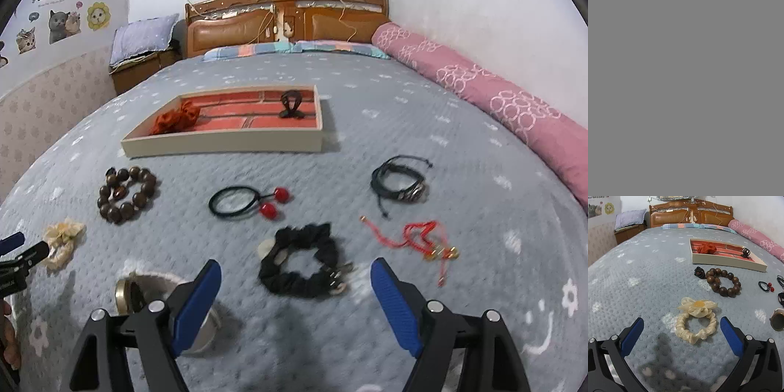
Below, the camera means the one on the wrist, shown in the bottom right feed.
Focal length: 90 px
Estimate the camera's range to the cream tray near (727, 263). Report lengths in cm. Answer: about 28.2 cm
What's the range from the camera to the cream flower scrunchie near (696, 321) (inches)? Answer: about 6.0 in
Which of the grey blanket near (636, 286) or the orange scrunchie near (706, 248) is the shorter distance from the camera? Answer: the grey blanket
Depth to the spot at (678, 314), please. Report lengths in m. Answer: about 0.161 m
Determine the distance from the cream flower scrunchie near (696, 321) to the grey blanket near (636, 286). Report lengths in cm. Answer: about 16.3 cm
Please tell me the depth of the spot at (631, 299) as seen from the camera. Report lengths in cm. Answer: about 17.7 cm
